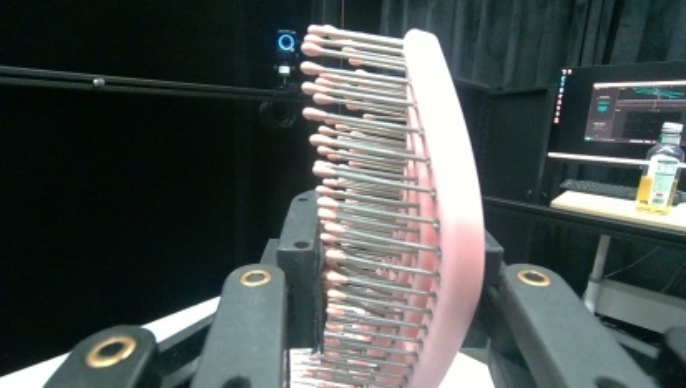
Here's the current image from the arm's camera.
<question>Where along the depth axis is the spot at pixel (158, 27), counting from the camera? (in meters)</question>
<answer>1.009</answer>
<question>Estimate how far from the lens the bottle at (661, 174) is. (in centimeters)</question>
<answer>98.1</answer>
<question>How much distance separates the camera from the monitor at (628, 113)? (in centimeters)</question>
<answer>125.8</answer>
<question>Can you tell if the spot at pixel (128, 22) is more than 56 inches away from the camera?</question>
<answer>no</answer>
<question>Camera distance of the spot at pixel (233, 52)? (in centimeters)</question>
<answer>119.9</answer>
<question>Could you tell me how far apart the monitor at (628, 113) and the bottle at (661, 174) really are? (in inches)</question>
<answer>15.1</answer>
